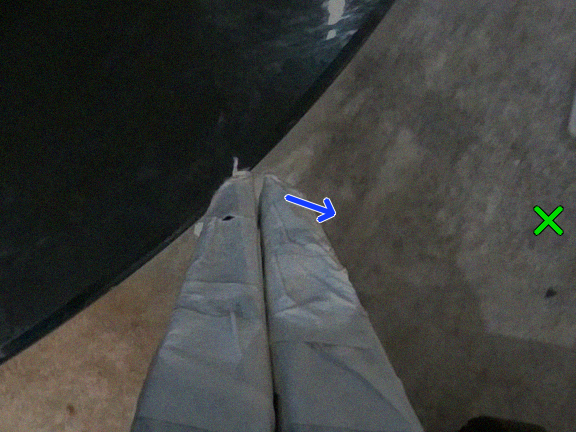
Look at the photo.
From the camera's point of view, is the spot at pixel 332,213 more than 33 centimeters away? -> Yes.
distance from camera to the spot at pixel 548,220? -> 72.4 centimeters or so.
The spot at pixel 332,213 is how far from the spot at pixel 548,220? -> That's roughly 25.9 centimeters.
